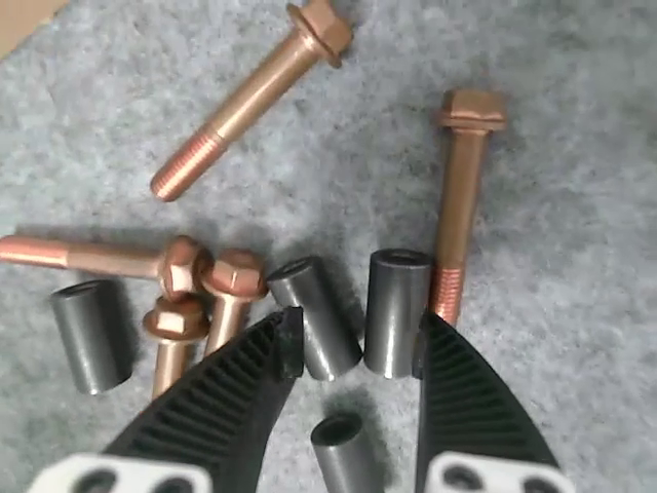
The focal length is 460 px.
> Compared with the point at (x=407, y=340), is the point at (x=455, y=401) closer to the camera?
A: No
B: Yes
B: Yes
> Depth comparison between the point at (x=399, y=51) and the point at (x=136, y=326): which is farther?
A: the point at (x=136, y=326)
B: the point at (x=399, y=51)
A: the point at (x=136, y=326)
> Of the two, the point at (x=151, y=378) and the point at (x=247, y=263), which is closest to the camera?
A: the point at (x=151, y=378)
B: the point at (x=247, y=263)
B: the point at (x=247, y=263)
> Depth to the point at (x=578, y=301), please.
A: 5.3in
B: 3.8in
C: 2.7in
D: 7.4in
A: 5.3in
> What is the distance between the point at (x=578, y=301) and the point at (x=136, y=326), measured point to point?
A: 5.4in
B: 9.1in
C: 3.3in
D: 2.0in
A: 5.4in
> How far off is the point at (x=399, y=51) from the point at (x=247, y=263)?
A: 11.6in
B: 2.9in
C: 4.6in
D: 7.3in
B: 2.9in
